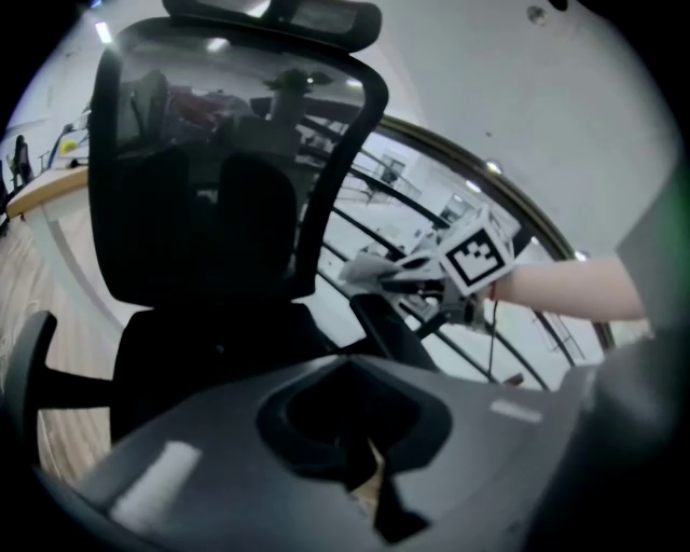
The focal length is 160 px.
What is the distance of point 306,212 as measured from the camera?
0.941ft

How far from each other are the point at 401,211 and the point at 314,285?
14.730 feet

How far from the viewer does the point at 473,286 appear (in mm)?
158

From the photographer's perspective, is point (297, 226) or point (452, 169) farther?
point (452, 169)

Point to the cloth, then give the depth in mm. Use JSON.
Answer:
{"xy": [372, 271], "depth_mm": 275}

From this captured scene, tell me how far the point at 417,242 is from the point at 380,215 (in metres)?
1.927

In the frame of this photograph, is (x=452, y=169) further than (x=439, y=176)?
No

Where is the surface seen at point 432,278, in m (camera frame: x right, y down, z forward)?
(0.115, 0.003, 0.199)

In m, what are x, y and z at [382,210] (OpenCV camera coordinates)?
(0.843, -1.535, 3.556)

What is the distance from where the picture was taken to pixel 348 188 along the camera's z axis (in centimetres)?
257.0

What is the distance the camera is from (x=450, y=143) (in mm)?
349

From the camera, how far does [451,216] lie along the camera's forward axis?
4668 mm

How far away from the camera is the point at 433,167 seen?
4298 millimetres

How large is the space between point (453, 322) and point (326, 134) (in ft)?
1.226

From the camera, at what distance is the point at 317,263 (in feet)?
1.125

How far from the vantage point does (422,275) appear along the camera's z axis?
0.699ft

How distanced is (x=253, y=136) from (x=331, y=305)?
839mm

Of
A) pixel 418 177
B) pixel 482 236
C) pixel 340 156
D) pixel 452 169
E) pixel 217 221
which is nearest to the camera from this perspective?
pixel 482 236
